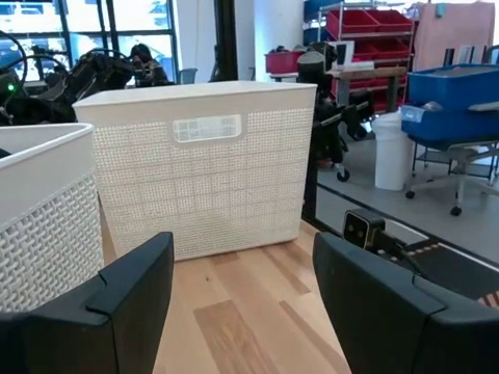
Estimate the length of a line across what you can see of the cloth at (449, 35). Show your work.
Physical size: about 73.3 cm
Opposite edges: (416, 37), (493, 34)
Size in the image = sqrt((493 - 416)^2 + (37 - 34)^2) = 77 px
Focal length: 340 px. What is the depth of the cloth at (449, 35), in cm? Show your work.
Distance = focal length * physical size / size in the image = 340 * 73.3 / 77 = 323.7 cm
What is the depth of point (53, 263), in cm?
15.8
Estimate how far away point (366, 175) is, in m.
2.968
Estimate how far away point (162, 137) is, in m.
0.404
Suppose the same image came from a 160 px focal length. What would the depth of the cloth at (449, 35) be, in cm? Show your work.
Distance = focal length * physical size / size in the image = 160 * 73.3 / 77 = 152.3 cm
